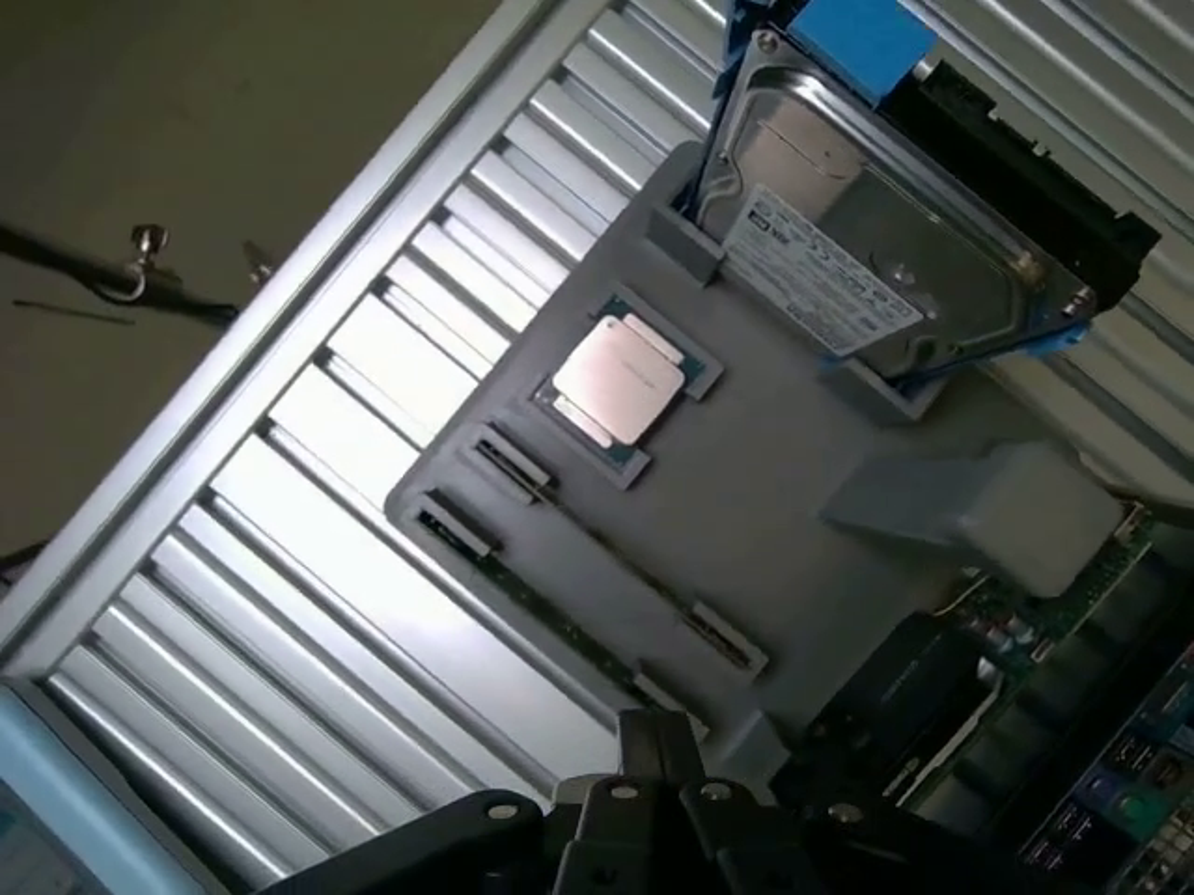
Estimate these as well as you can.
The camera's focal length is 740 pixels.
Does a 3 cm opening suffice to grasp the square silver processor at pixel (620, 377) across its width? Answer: no
